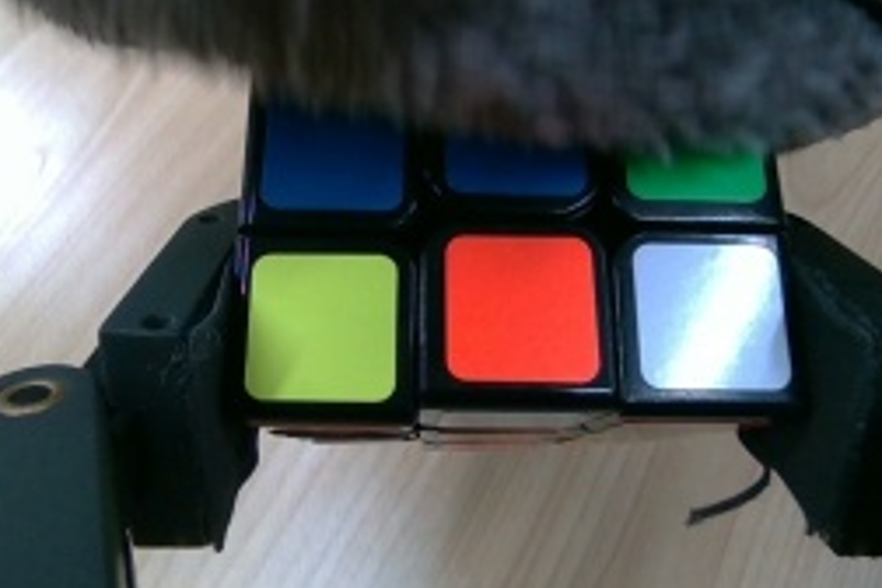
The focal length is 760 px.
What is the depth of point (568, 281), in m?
0.07
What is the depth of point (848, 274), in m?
0.07
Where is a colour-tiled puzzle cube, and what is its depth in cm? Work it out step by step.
Position in the image: (516, 309)
Opposite edges: (238, 269), (784, 286)
Size in pixels = √((784 − 238)² + (286 − 269)²) = 546 px
Real size ≈ 4.9 cm
Depth = focal length × real size / size in pixels = 760 × 4.9 / 546 = 6.8 cm
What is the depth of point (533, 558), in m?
0.16
